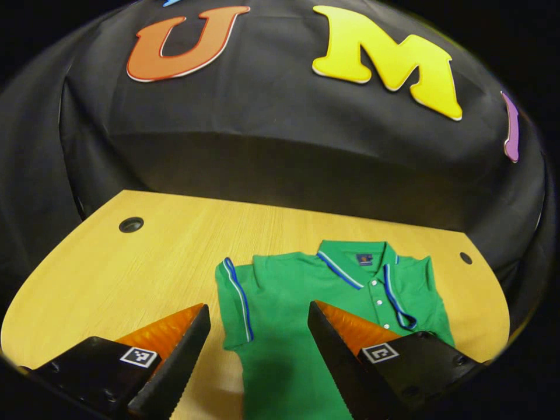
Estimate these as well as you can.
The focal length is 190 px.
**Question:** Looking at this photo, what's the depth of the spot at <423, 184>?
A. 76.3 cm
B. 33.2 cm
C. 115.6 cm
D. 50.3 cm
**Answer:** B

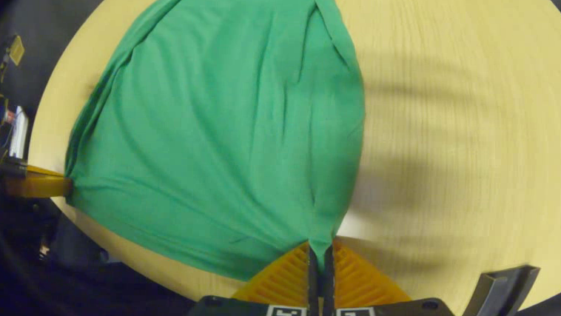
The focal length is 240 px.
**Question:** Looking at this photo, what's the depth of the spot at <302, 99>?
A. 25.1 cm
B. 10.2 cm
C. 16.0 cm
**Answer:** C

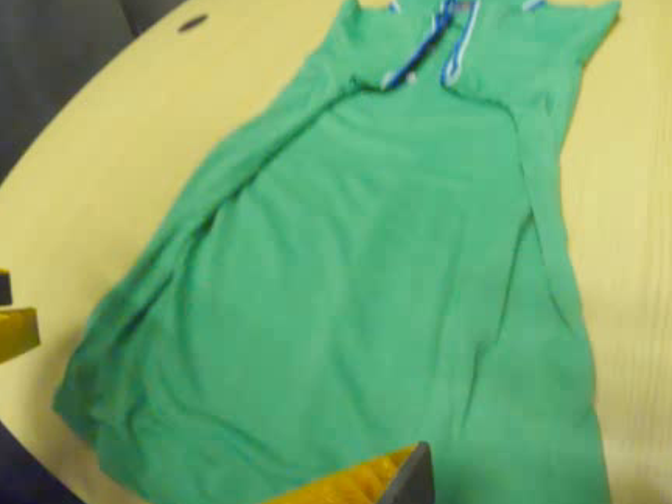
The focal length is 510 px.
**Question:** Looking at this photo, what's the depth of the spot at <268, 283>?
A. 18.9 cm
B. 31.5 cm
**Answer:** B

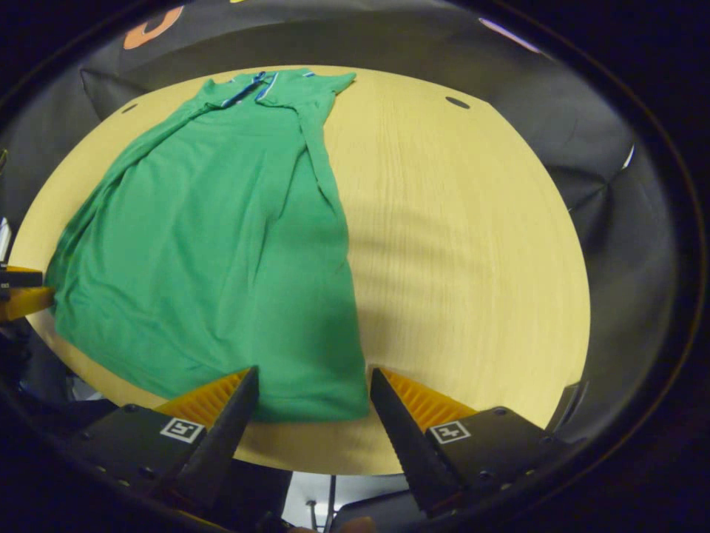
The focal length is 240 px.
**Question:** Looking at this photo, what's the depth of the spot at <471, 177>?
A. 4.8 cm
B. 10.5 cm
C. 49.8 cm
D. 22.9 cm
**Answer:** D

